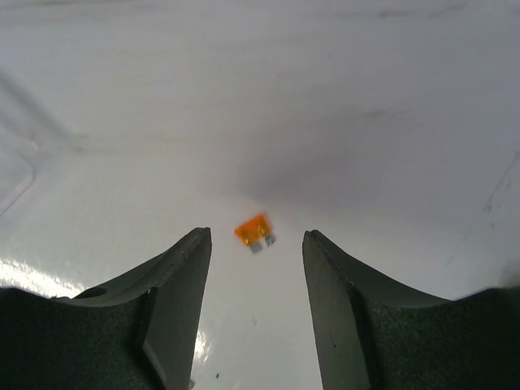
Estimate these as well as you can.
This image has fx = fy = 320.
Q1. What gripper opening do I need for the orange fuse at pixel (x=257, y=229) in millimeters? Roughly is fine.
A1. Just about 19 mm.

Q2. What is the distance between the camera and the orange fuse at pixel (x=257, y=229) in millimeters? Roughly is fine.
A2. It's roughly 185 mm from the lens.

